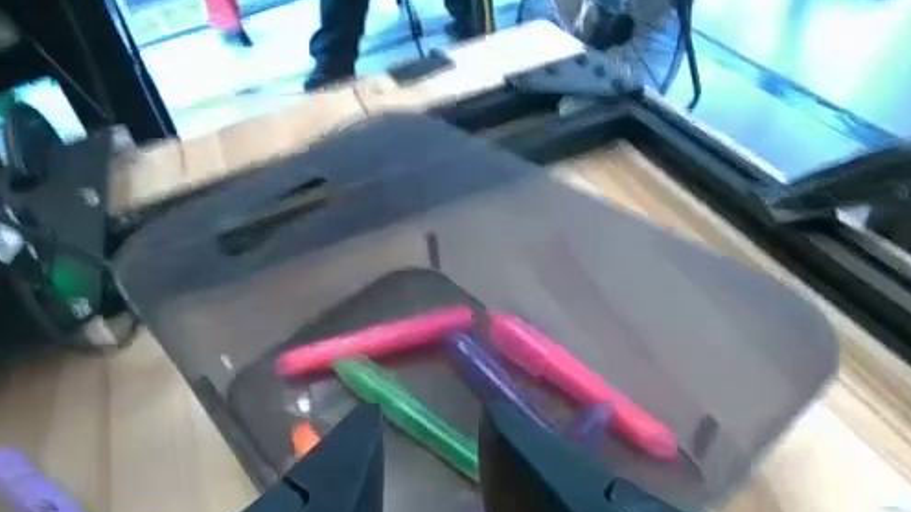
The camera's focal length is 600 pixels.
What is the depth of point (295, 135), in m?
0.42
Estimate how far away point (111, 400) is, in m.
0.28
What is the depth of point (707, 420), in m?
0.21
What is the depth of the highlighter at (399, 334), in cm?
26.3
